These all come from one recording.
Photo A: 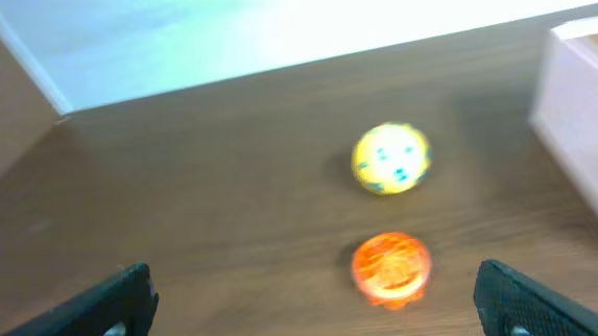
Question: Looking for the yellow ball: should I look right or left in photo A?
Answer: right

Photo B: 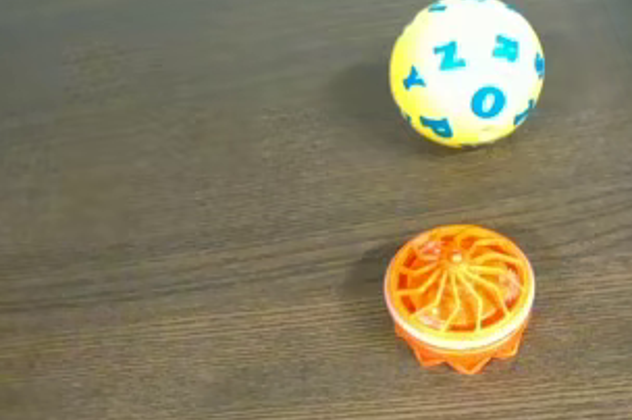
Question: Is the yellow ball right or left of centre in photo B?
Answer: right

